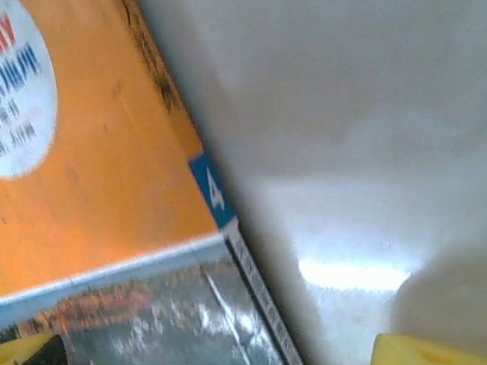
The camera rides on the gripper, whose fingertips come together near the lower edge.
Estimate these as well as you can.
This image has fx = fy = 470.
> What translation, sideways and vertical only, points the jaws at the orange paperback book?
a) 5 centimetres left, 2 centimetres up
b) 5 centimetres right, 2 centimetres up
a
> What advance is still needed to bring the fingertips level with the orange paperback book?
a) 4 centimetres
b) 8 centimetres
c) 2 centimetres
d) 16 centimetres
a
